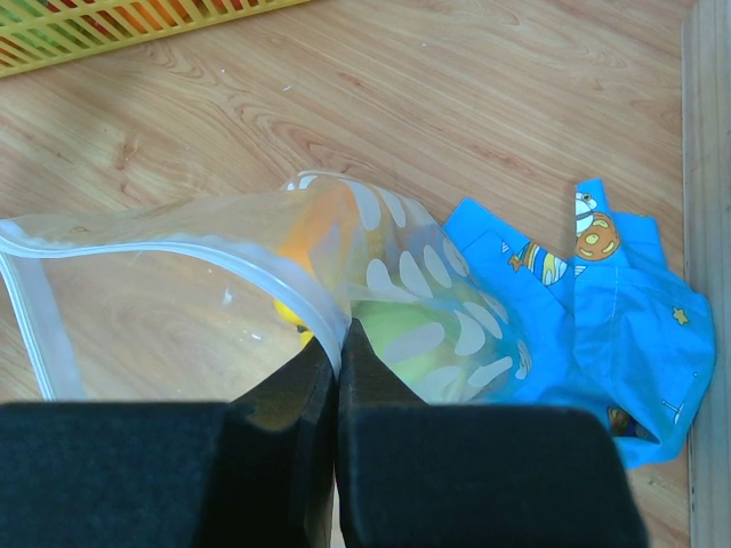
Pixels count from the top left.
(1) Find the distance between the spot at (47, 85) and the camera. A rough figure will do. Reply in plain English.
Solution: The image puts the spot at (47, 85) at a depth of 17 inches.
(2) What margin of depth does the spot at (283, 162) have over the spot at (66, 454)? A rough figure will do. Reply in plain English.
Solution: Depth-wise, the spot at (283, 162) exceeds the spot at (66, 454) by 14 inches.
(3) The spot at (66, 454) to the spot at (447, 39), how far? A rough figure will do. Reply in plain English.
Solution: The 3D distance between the spot at (66, 454) and the spot at (447, 39) comes to 17 inches.
